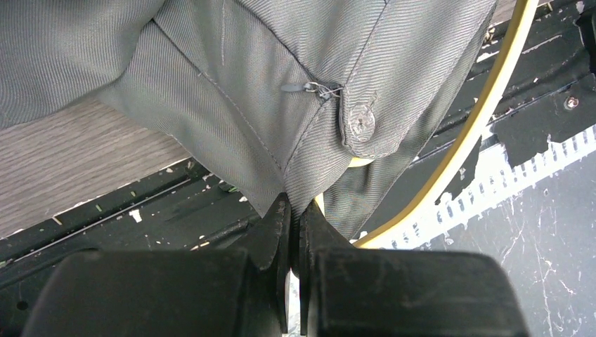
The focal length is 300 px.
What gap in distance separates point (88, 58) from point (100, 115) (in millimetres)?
50

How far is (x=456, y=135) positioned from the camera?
9.58 inches

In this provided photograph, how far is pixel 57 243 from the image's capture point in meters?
0.197

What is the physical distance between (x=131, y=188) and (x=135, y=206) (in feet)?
0.040

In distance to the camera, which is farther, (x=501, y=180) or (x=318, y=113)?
(x=501, y=180)

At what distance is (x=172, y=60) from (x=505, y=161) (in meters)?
0.265

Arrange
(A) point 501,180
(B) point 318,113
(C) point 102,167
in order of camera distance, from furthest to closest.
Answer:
(A) point 501,180 > (C) point 102,167 > (B) point 318,113

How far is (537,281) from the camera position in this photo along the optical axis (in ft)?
0.915

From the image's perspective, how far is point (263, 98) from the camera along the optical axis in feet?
0.449

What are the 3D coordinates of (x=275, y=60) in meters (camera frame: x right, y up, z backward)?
(-0.010, 0.047, -0.129)

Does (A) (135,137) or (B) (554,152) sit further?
(B) (554,152)

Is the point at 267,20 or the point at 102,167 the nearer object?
the point at 267,20

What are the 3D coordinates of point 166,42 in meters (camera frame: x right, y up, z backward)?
(-0.075, 0.073, -0.171)

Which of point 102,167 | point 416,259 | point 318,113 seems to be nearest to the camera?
point 416,259

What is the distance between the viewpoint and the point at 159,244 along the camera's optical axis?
0.210m

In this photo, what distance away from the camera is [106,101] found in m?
0.181

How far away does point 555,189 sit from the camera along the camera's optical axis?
0.878 ft

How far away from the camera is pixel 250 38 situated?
0.436 feet

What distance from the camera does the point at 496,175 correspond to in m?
0.253

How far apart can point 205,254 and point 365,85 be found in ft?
0.322

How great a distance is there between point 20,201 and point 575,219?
1.447 ft

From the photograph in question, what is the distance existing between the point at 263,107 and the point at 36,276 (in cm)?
18.7

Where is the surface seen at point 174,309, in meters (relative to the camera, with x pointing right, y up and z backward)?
(-0.013, -0.014, -0.031)
